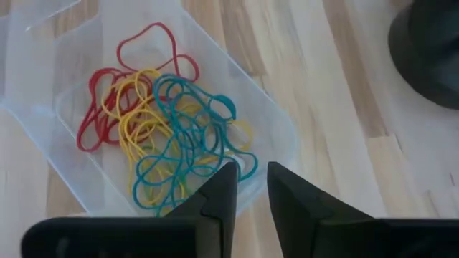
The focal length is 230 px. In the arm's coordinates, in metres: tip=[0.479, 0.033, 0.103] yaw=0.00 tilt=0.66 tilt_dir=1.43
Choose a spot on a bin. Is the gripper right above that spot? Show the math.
Bin: at (285, 140)
Spot straight below the gripper: (228, 185)
Gap right in the image: about 0.058 m
Gap up in the image: about 0.046 m
Image right, in the arm's axes = (cos(yaw), sin(yaw)) = (cos(0.00), sin(0.00)) = (1.000, 0.000)
Image up, in the arm's axes = (-sin(yaw), cos(yaw)) = (0.000, 1.000)
Move = gap right * image right + gap up * image up = 0.058 * (1.000, 0.000) + 0.046 * (0.000, 1.000) = (0.058, 0.046) m
Target = tip + move = (0.479, 0.033) + (0.058, 0.046) = (0.537, 0.079) m
Distance to move = sqrt(0.058^2 + 0.046^2) = 0.074 m
Lined up (within 0.02 m)? 0.074 >= 0.02, so no
